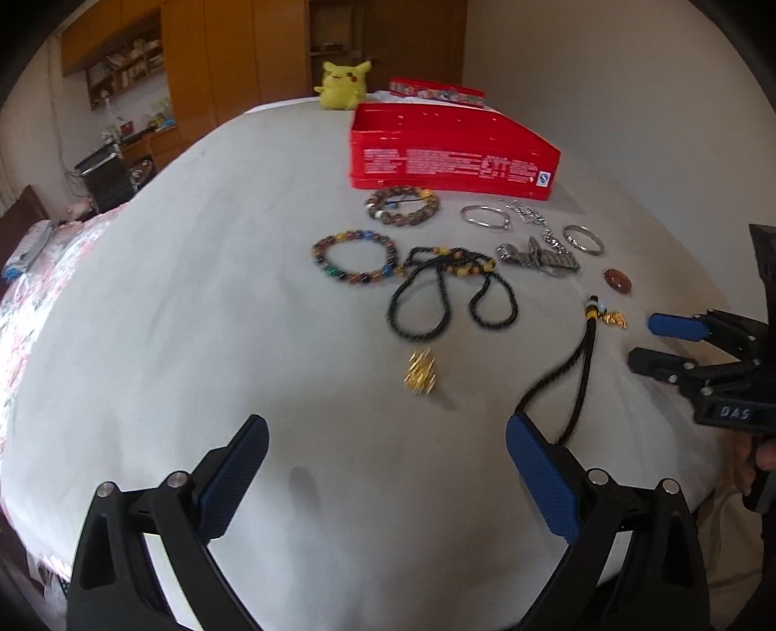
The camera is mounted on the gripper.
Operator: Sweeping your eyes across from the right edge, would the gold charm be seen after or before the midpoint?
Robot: Before
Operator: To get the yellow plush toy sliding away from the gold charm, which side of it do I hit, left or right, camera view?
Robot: Right
